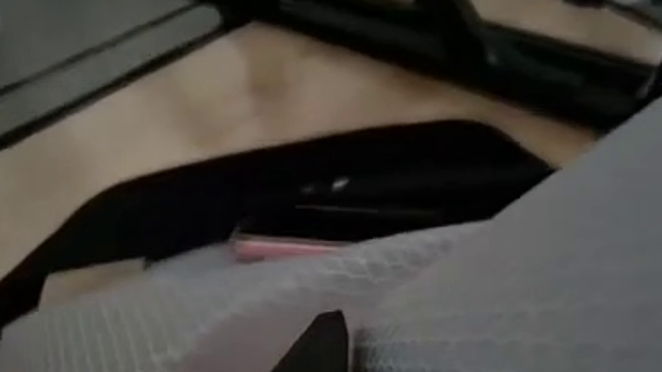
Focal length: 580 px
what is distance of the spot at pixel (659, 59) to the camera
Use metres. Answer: 0.438 m
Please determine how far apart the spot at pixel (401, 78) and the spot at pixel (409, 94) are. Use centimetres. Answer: 2.2 cm
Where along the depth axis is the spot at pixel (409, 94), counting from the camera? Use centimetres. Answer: 43.0 cm
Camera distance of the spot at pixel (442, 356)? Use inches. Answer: 2.9 in
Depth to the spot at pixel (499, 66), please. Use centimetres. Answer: 41.5 cm
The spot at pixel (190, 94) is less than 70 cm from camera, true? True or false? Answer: true
